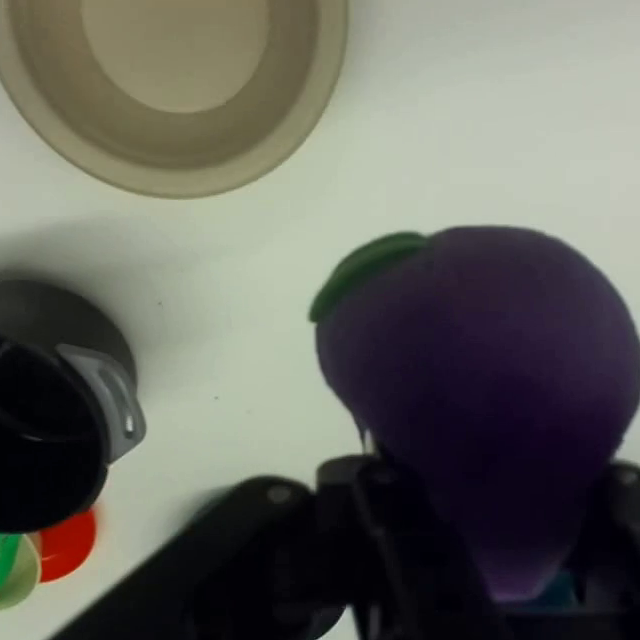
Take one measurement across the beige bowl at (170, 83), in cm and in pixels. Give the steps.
Physical span ≈ 14.3 cm
Edges: (9, 95), (330, 95)
Span in the image = 330 - 9 = 321 px
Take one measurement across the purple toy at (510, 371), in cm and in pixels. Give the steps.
Physical span ≈ 5.4 cm
Edges: (398, 460), (615, 290)
Span in the image = √((615 - 398)² + (460 - 290)²) = 276 px
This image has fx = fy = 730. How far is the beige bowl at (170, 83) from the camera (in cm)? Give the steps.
Distance = focal length × physical span / span in the image = 730 × 14.3 / 321 = 32.5 cm
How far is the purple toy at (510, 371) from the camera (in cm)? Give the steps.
Distance = focal length × physical span / span in the image = 730 × 5.4 / 276 = 14.3 cm
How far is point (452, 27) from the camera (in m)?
0.352
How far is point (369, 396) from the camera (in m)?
0.143
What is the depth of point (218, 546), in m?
0.107
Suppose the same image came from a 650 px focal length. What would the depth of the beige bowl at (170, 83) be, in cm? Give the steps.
Distance = focal length × physical span / span in the image = 650 × 14.3 / 321 = 29.0 cm
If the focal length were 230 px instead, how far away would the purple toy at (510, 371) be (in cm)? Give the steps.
Distance = focal length × physical span / span in the image = 230 × 5.4 / 276 = 4.5 cm
